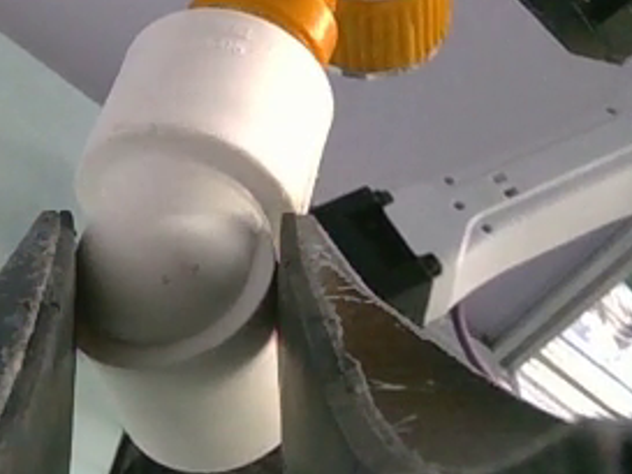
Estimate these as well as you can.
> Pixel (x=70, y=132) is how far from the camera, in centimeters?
69.9
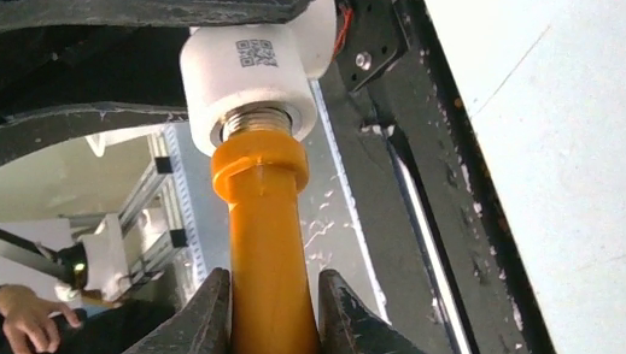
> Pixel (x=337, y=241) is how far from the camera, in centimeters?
48.7
